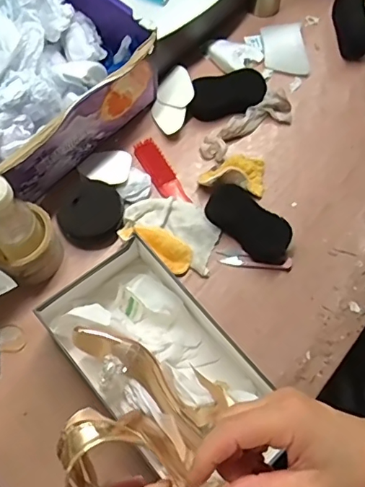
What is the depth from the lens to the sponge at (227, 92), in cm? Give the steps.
Edge pixels: (188, 105), (266, 89)
Actual size across the line of sight ≈ 12.9 cm
Size in pixels = √((266 - 188)² + (105 - 89)²) = 80 px
Focal length ≈ 490 px
Distance = focal length × actual size / size in pixels = 490 × 12.9 / 80 = 79.0 cm
